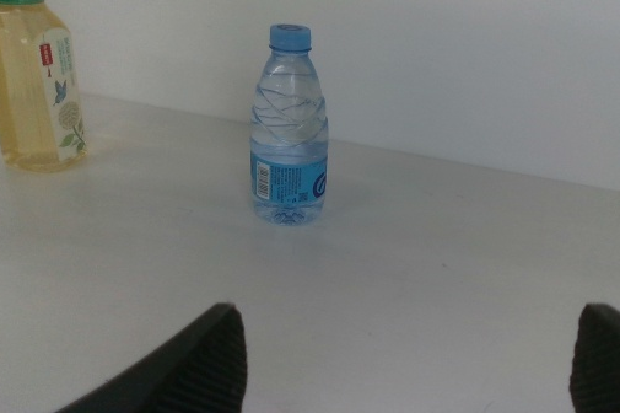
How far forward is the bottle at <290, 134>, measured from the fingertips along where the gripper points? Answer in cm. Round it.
33 centimeters
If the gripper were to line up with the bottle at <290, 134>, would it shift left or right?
left
